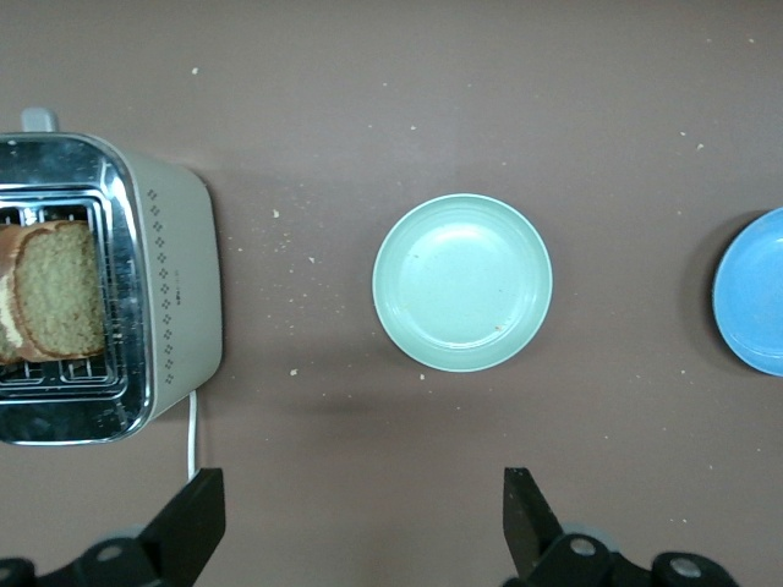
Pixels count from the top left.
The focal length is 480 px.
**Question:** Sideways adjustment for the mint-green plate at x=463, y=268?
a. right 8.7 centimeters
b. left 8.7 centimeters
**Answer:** a. right 8.7 centimeters

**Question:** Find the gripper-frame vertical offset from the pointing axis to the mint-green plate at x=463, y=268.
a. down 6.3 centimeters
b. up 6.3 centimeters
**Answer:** b. up 6.3 centimeters

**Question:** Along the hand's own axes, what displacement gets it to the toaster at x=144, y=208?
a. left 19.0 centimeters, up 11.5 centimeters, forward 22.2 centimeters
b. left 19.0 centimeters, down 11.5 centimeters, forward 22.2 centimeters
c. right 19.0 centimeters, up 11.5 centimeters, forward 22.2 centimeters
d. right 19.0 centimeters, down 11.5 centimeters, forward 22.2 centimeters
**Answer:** a. left 19.0 centimeters, up 11.5 centimeters, forward 22.2 centimeters

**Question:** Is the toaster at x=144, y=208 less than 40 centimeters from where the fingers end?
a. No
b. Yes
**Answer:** b. Yes

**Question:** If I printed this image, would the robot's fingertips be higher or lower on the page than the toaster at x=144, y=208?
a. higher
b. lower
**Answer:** b. lower

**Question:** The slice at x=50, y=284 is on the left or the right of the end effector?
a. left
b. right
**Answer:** a. left

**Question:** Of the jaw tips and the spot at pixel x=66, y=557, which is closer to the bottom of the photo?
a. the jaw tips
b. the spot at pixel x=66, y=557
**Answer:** b. the spot at pixel x=66, y=557

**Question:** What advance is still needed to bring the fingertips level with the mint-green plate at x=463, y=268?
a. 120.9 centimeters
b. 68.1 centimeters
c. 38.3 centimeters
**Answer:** c. 38.3 centimeters

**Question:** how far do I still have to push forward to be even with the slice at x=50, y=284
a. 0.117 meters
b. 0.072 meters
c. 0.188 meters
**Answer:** c. 0.188 meters

